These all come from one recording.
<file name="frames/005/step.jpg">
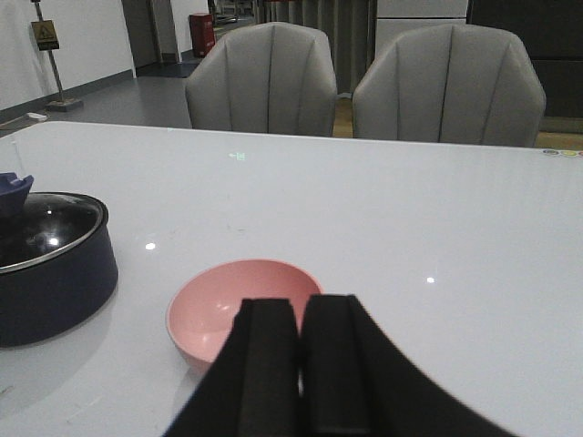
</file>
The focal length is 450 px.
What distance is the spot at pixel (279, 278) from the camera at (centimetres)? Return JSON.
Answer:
{"result_cm": 43.2}
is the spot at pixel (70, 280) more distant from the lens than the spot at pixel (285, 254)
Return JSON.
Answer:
{"result": false}
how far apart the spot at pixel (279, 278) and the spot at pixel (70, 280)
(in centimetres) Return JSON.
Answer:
{"result_cm": 19.2}
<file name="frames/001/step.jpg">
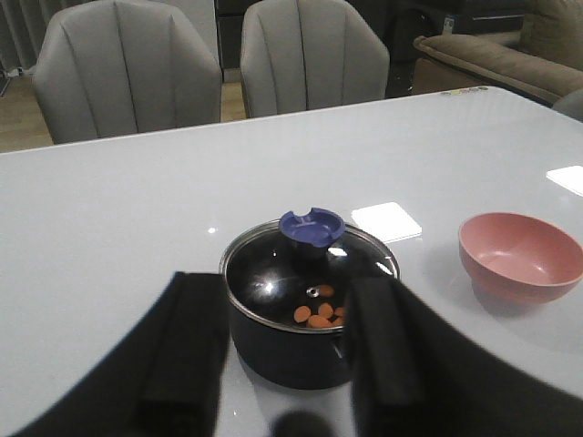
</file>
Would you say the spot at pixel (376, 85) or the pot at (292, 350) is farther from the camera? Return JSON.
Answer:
{"result": "spot at pixel (376, 85)"}
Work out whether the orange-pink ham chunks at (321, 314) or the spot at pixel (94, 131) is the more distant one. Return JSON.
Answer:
{"result": "spot at pixel (94, 131)"}
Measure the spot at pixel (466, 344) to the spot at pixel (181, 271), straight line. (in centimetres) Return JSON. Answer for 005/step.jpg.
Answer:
{"result_cm": 31.1}
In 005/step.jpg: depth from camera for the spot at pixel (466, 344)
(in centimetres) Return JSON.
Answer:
{"result_cm": 41.2}
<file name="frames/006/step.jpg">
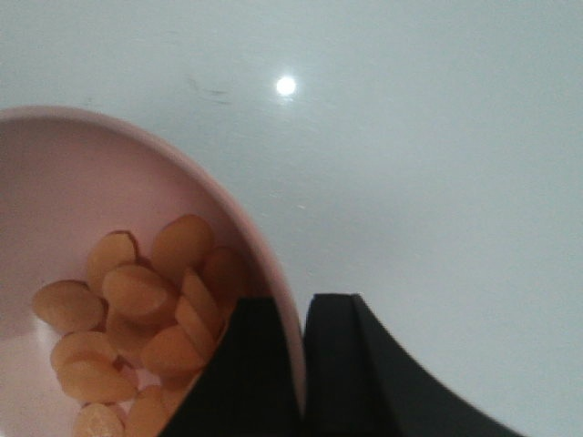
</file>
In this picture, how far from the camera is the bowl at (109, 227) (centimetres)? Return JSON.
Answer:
{"result_cm": 14.7}
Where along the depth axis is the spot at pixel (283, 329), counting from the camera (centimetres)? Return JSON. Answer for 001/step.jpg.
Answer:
{"result_cm": 37.6}
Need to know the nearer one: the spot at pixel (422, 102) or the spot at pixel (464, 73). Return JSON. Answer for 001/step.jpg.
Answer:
{"result": "spot at pixel (422, 102)"}
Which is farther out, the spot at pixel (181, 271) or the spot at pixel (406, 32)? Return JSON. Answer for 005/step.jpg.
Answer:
{"result": "spot at pixel (406, 32)"}
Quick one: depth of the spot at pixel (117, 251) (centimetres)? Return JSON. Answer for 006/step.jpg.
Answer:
{"result_cm": 15.0}
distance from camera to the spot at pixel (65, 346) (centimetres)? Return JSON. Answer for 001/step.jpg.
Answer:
{"result_cm": 45.4}
